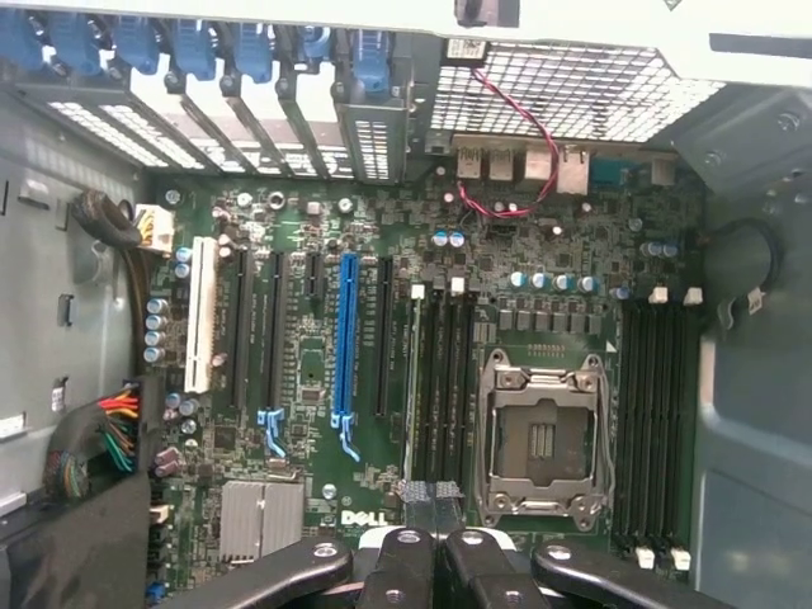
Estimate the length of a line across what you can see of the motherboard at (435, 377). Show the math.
True span ≈ 26.2 cm
Opposite edges: (168, 383), (622, 373)
Span in the image = √((622 - 168)² + (383 - 373)²) = 454 px
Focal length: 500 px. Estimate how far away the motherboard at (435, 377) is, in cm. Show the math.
Distance = focal length · true span / span in the image = 500 · 26.2 / 454 = 28.9 cm
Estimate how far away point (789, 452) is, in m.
0.227
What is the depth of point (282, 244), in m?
0.290
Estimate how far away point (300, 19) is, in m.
0.141
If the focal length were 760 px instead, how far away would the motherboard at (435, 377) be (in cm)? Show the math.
Distance = focal length · true span / span in the image = 760 · 26.2 / 454 = 43.9 cm
